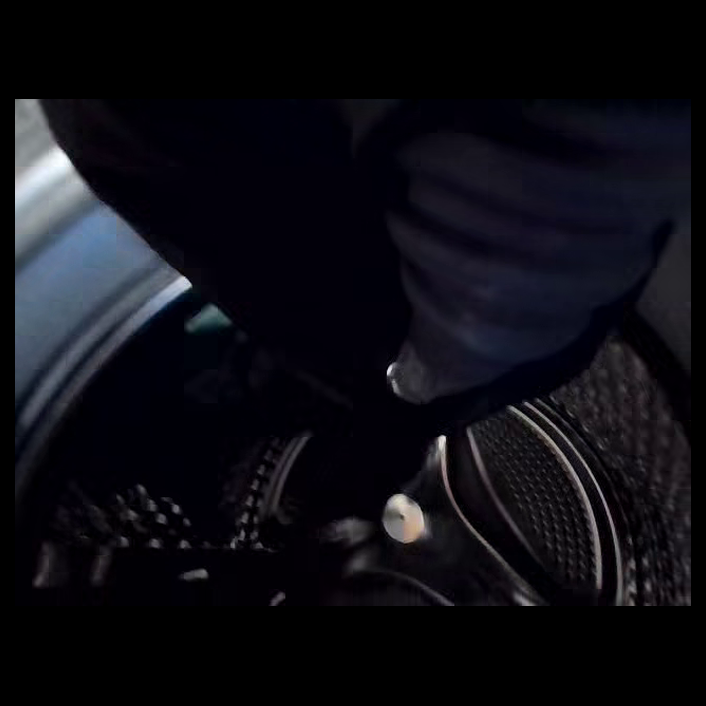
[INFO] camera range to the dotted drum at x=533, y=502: 44.3 cm
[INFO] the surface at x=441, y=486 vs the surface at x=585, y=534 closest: the surface at x=585, y=534
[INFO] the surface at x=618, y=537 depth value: 36.5 cm
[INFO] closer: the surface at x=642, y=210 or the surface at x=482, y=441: the surface at x=642, y=210
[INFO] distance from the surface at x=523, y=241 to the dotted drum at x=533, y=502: 48.6 cm
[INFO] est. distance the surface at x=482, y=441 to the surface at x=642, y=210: 48.5 cm
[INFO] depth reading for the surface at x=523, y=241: 6.1 cm
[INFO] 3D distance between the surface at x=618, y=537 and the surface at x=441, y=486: 21.7 cm
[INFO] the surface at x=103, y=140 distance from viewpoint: 6.8 cm
